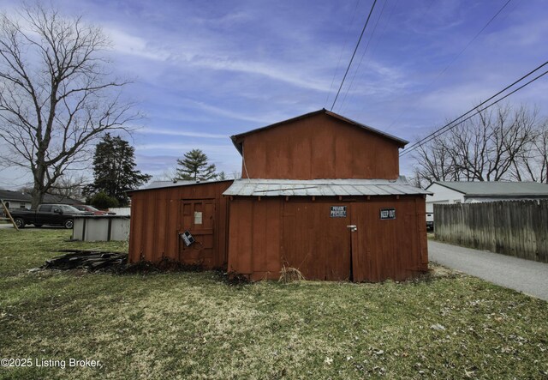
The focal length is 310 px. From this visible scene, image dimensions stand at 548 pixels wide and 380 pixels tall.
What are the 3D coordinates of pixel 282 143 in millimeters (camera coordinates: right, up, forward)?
(264, 1502, 9969)

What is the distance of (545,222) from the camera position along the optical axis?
10.0 meters

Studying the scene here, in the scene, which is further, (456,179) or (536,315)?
(456,179)

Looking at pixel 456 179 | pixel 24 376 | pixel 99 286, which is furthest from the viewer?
pixel 456 179

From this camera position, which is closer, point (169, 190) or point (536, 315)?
point (536, 315)

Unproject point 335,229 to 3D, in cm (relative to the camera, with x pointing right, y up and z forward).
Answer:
(164, -106, 823)

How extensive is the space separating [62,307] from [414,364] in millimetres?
6208

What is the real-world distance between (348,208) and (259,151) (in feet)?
11.6

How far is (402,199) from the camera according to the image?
8.41 meters

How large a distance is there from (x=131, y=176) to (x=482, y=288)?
50.3 m

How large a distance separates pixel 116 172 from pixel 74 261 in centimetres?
4282

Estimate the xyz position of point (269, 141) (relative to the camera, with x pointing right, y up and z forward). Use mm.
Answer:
(-154, 1565, 10016)

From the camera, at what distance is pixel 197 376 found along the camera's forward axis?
145 inches

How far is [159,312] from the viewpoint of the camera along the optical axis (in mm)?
5633

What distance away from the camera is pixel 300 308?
5.82m

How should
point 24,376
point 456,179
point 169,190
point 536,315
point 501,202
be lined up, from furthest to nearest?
point 456,179, point 501,202, point 169,190, point 536,315, point 24,376

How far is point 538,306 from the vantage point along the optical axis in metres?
5.75

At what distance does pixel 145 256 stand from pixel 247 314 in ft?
16.9

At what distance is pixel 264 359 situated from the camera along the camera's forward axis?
405 cm

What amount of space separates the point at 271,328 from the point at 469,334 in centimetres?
305

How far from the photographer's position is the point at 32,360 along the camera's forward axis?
3980 millimetres

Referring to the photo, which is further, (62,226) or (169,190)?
(62,226)

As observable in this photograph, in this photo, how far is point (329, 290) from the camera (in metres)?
7.01
